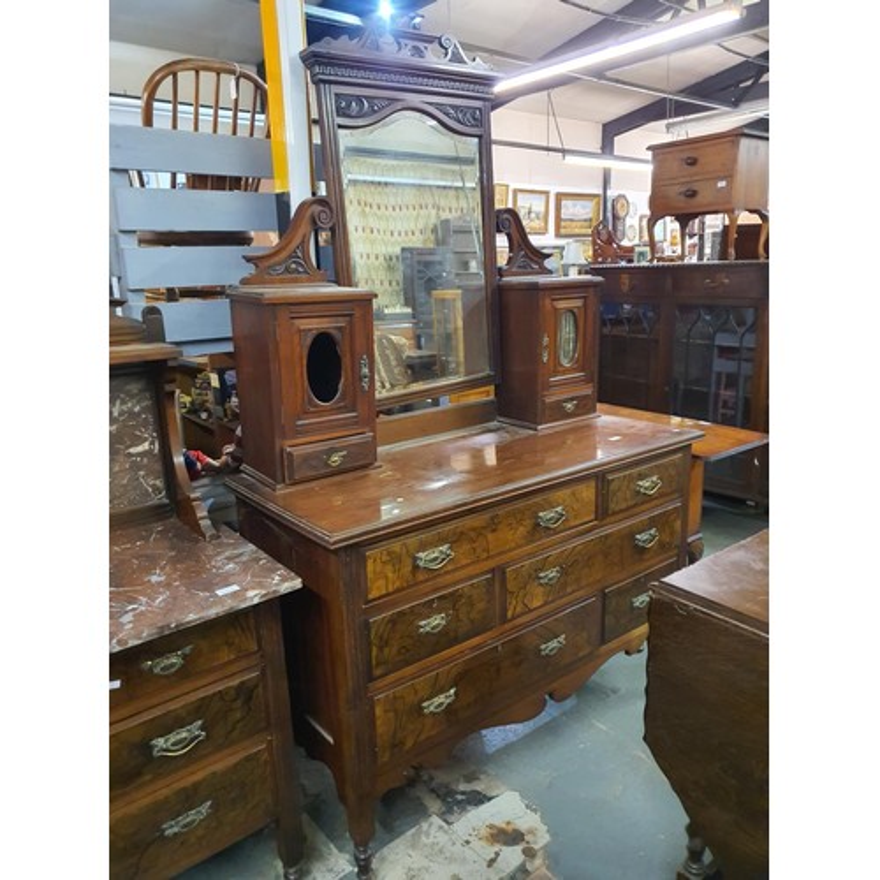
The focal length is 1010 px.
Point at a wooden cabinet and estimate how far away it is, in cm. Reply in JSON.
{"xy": [692, 352], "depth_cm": 375.6}
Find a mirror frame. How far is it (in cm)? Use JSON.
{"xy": [388, 92], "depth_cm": 228.7}
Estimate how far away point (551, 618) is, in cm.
228.5
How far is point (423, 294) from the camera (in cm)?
243.0
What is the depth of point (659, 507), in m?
2.50
